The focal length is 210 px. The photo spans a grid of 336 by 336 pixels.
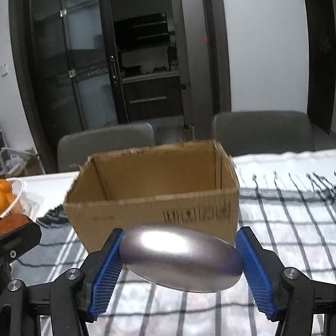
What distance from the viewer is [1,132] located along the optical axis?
1440mm

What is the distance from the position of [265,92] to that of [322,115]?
1969 millimetres

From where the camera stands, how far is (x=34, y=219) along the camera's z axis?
1.582 ft

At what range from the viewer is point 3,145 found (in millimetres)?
1473

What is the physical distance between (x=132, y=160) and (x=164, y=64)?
3380 millimetres

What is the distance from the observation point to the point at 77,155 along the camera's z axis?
68.8 centimetres

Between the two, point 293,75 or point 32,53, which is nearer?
point 293,75

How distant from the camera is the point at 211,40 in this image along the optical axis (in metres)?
1.231

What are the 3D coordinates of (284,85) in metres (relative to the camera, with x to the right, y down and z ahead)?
(0.785, -0.570, 1.227)

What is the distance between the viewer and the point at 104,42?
124.4cm

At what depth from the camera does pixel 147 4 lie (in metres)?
2.587

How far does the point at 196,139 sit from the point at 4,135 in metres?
1.738

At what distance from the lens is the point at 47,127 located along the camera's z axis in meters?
1.618

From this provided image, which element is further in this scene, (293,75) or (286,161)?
(293,75)

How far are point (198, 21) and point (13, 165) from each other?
6.011 feet

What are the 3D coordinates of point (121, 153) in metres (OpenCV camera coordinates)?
(-0.084, -0.027, 0.378)

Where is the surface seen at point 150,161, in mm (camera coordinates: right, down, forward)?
(-31, -11, 384)

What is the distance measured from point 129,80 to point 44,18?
202.0 cm

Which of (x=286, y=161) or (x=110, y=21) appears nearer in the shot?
(x=286, y=161)

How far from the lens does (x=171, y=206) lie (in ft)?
0.815

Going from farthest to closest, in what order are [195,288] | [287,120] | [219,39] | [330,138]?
1. [330,138]
2. [219,39]
3. [287,120]
4. [195,288]

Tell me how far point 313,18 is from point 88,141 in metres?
3.372

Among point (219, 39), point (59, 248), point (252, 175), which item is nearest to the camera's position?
point (59, 248)
